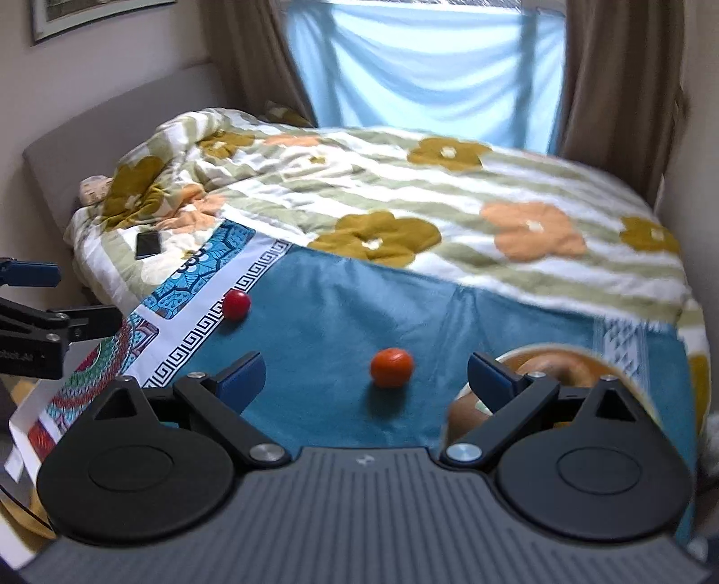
In the real scene, the point at <588, 151> and the point at <264, 400> are separated by 1.440 meters, point to point.
Comparing the point at <588, 151> with the point at <536, 382>, the nearer to the camera is the point at <536, 382>.
The point at <337, 435> and the point at <474, 110> sit about 1.500 meters from each other.
